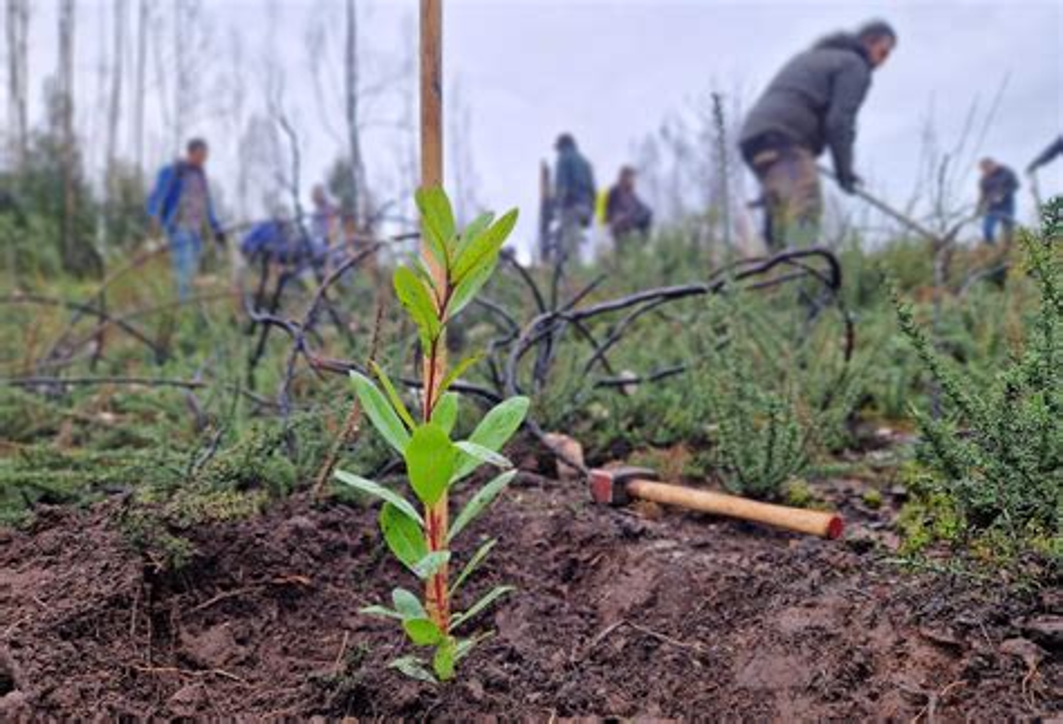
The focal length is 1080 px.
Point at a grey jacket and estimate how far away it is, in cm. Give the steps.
Position in the image: (817, 99)
Opposite edges: (747, 142), (862, 43)
Span in pixels = sqrt((862 - 747)^2 + (142 - 43)^2) = 152 px
Physical span: about 68.2 cm
Depth = focal length * physical span / span in pixels = 1080 * 68.2 / 152 = 484.6 cm
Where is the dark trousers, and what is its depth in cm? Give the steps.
Position in the image: (786, 191)
Opposite edges: (770, 135), (801, 245)
Span in pixels = sqrt((801 - 770)^2 + (245 - 135)^2) = 114 px
Physical span: about 51.8 cm
Depth = focal length * physical span / span in pixels = 1080 * 51.8 / 114 = 490.7 cm
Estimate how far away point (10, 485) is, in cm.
228.7
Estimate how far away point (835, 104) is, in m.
4.801
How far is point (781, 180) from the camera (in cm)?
496.7
